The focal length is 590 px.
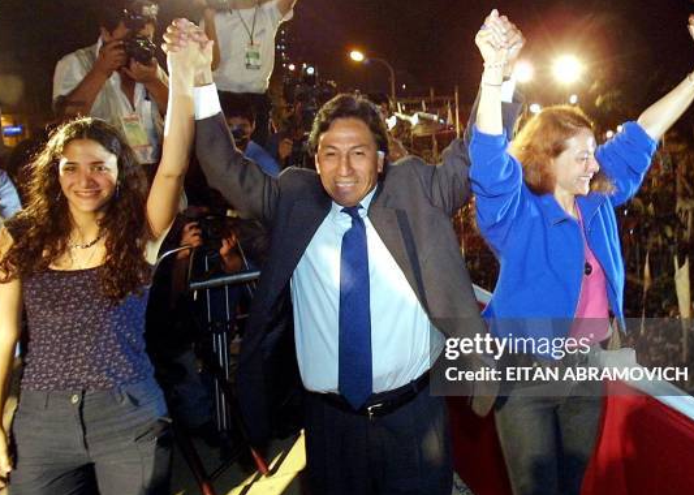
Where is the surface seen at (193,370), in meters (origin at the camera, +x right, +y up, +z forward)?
(-0.74, -0.59, 2.84)

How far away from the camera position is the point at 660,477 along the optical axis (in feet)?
6.31

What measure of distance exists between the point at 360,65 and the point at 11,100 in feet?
42.0

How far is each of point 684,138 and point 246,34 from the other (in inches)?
275

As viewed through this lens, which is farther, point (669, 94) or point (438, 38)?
point (438, 38)

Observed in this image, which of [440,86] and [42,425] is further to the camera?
[440,86]

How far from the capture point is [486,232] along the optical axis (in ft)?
7.15

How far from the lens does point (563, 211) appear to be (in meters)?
2.20

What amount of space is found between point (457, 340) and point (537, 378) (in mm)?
370

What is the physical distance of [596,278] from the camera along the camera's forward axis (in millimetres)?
2215

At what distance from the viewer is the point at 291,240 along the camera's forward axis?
2.01m

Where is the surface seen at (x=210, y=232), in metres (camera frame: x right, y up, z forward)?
(-0.78, 0.08, 3.37)

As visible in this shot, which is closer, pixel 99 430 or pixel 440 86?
pixel 99 430

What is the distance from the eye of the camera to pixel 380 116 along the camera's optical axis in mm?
2102

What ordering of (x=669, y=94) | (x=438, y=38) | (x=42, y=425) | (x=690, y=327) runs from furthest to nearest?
(x=438, y=38), (x=690, y=327), (x=669, y=94), (x=42, y=425)

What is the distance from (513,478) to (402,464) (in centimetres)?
48

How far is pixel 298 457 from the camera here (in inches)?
143

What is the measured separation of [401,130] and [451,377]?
9426 millimetres

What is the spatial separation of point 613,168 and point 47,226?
2.21 m

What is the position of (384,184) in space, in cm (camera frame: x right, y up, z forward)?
(13, 22, 207)

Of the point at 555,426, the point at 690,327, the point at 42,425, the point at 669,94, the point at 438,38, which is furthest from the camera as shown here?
the point at 438,38

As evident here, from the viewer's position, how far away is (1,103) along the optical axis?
2263 cm

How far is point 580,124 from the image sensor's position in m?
2.25
